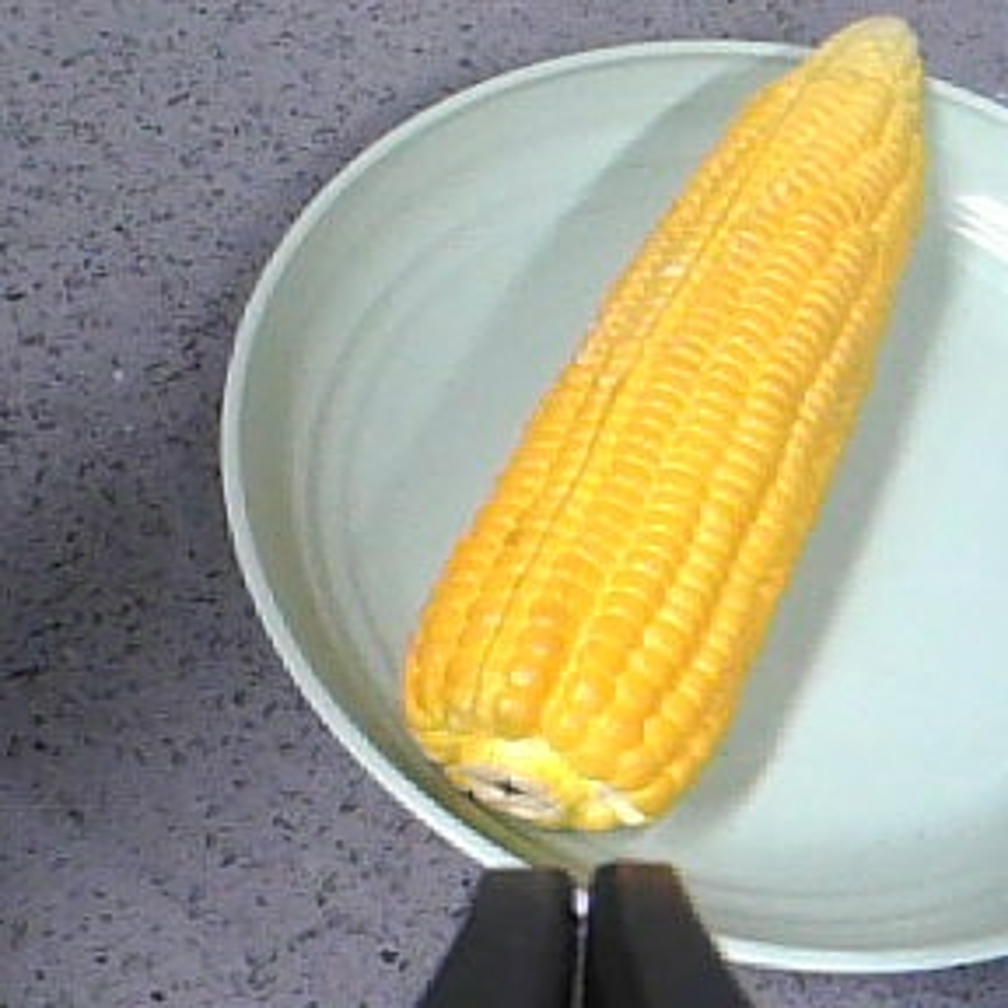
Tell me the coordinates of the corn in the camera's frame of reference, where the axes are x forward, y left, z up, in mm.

[260, -1, -8]

